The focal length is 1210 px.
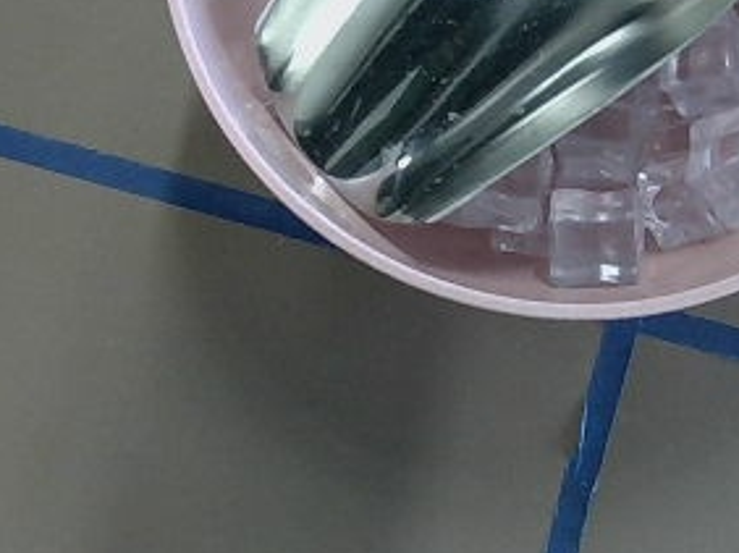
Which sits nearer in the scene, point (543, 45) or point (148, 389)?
point (543, 45)

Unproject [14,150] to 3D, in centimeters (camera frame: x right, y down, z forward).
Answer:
(-11.1, -4.0, 39.0)

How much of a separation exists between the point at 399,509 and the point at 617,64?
15.1cm

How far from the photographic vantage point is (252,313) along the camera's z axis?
379mm

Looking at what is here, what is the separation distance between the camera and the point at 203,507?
1.224ft

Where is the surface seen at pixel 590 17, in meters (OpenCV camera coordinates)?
(0.056, -0.066, 0.303)

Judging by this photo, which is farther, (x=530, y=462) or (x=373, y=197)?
(x=530, y=462)

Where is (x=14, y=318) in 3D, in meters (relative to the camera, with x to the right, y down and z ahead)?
(-0.109, 0.013, 0.384)

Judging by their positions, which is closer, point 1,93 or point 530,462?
point 530,462

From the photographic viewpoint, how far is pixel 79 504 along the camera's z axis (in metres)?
0.38

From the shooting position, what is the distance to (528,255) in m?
0.33

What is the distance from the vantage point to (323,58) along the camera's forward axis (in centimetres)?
31.5

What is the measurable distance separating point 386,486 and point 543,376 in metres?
0.06

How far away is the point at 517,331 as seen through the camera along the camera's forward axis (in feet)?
1.22

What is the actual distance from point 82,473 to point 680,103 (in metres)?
0.21

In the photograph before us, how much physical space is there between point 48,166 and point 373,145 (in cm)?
12.3

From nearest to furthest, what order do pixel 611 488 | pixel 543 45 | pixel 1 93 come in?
1. pixel 543 45
2. pixel 611 488
3. pixel 1 93

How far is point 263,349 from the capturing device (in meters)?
0.38

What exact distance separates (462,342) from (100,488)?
119 mm

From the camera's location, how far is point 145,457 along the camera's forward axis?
1.234 feet

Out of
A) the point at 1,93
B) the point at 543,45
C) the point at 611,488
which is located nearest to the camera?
the point at 543,45

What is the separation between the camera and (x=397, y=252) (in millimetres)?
311
